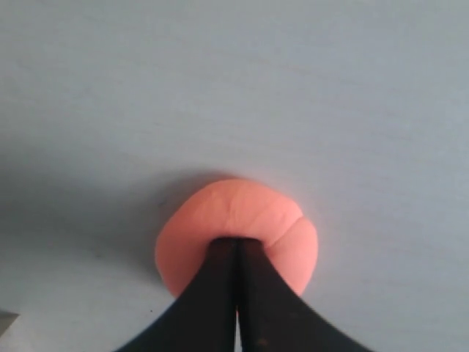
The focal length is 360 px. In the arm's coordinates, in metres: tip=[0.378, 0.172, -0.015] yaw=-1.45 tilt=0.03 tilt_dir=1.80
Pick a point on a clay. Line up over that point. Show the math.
Clay: pixel (242, 215)
Spot straight below the gripper: (238, 252)
Gap right in the picture ≈ 0.001 m
Gap up in the picture ≈ 0.019 m
Picture right, in the arm's axes = (cos(yaw), sin(yaw)) = (cos(-1.45), sin(-1.45)) = (0.121, -0.993)
Picture up, in the arm's axes = (-sin(yaw), cos(yaw)) = (0.993, 0.121)
Move = gap right · picture right + gap up · picture up = 0.001 · (0.121, -0.993) + 0.019 · (0.993, 0.121) = (0.019, 0.001) m
New position = tip + move = (0.378, 0.172) + (0.019, 0.001) = (0.397, 0.173) m
Length of the move = √(0.019² + 0.001²) = 0.019 m
Lined up already (within 0.02 m)? 0.019 < 0.02, so yes
